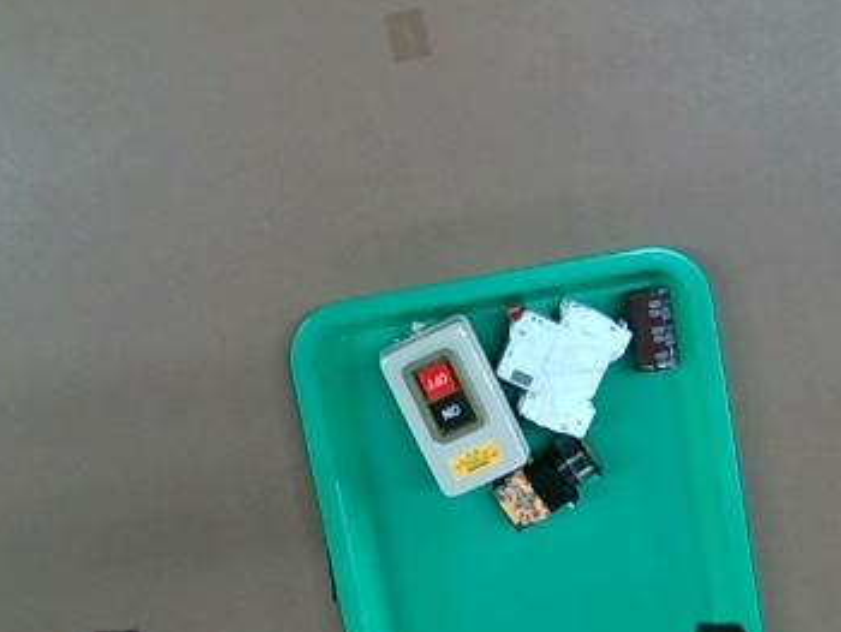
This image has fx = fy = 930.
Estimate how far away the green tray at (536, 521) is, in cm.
59.4
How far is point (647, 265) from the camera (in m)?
0.58
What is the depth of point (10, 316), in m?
0.60
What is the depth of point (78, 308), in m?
0.60
